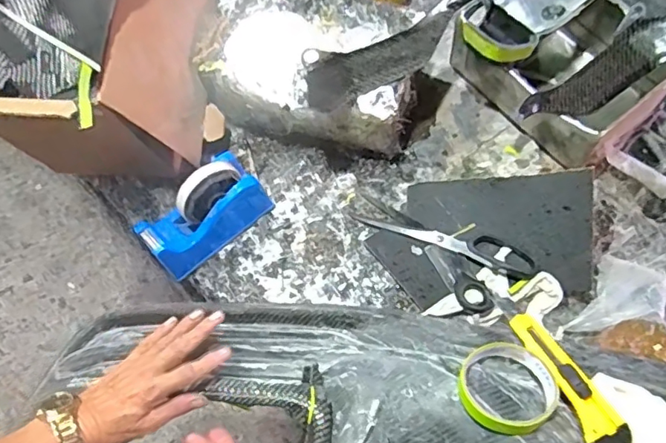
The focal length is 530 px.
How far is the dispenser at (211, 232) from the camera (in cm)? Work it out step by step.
Edge pixels: (151, 254), (252, 175)
Actual size ≈ 15.7 cm
Apparent size = √((252 − 151)² + (254 − 175)²) = 128 px
Depth = focal length × actual size ÷ apparent size = 530 × 15.7 ÷ 128 = 65.0 cm
